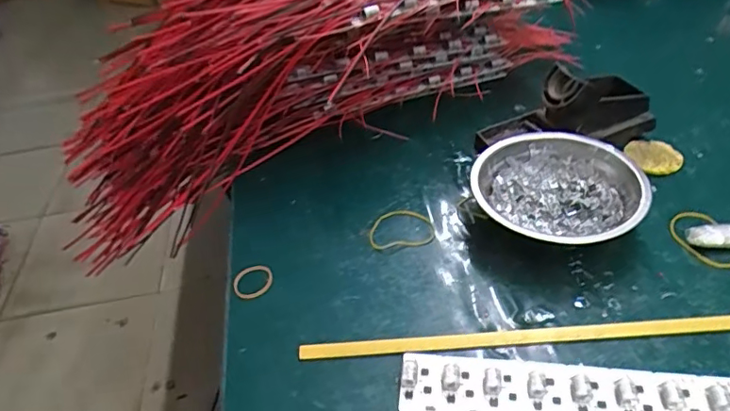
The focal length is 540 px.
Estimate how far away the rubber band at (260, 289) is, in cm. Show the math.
Opposite edges: (232, 282), (272, 282)
Real size: about 3.1 cm
Size in the image = 272 - 232 = 40 px
Distance = focal length * real size / size in the image = 540 * 3.1 / 40 = 41.9 cm
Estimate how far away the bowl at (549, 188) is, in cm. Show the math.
Opposite edges: (469, 187), (651, 187)
Real size: about 14.6 cm
Size in the image = 651 - 469 = 182 px
Distance = focal length * real size / size in the image = 540 * 14.6 / 182 = 43.3 cm
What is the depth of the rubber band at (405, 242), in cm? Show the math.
Opposite edges: (367, 235), (434, 227)
Real size: about 5.6 cm
Size in the image = sqrt((434 - 367)^2 + (235 - 227)^2) = 67 px
Distance = focal length * real size / size in the image = 540 * 5.6 / 67 = 45.1 cm
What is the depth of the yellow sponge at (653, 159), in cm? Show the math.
Opposite edges: (625, 154), (683, 155)
Real size: about 5.1 cm
Size in the image = sqrt((683 - 625)^2 + (155 - 154)^2) = 58 px
Distance = focal length * real size / size in the image = 540 * 5.1 / 58 = 47.5 cm
